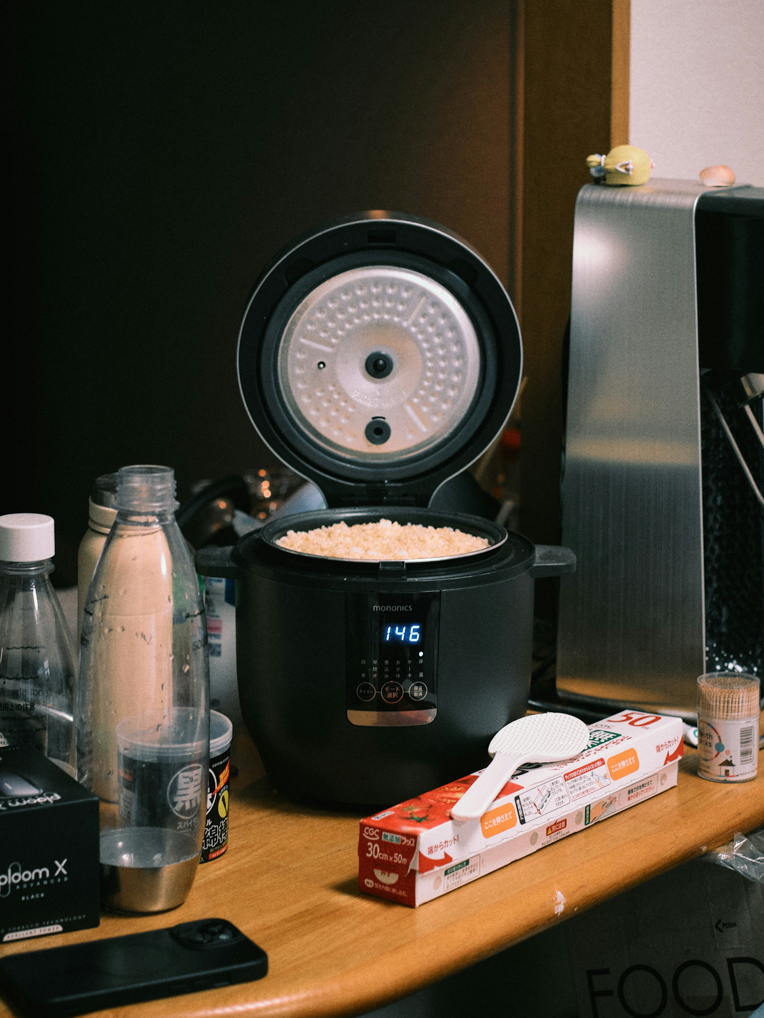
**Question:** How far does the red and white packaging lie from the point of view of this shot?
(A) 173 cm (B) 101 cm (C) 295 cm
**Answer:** B

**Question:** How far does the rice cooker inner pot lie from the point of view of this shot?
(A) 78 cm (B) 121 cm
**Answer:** B

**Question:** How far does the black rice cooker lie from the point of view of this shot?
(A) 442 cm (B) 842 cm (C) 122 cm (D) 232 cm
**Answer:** C

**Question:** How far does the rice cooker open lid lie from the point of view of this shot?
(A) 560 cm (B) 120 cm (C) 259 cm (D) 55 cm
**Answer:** B

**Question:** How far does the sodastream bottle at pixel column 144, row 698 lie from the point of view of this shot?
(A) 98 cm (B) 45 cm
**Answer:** A

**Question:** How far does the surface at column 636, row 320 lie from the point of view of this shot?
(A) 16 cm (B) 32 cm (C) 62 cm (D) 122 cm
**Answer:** D

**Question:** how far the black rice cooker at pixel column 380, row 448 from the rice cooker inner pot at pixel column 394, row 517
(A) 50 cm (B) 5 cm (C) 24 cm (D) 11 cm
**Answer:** B

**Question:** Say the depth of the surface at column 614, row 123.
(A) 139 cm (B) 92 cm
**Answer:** A

